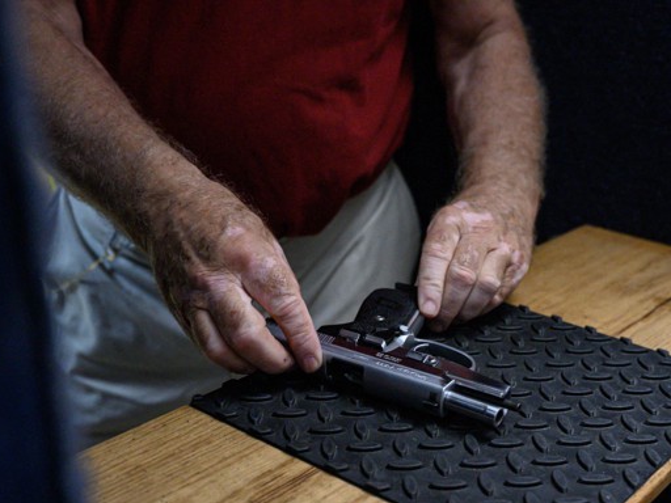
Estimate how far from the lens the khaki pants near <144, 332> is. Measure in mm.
That's 1059 mm.

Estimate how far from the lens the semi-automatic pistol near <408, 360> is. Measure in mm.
That's 688 mm.

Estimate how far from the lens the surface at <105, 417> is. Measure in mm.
That's 1084 mm.

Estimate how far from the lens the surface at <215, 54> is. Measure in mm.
That's 896 mm.

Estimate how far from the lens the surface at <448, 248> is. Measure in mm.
That's 808 mm.

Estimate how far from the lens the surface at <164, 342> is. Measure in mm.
That's 1063 mm.

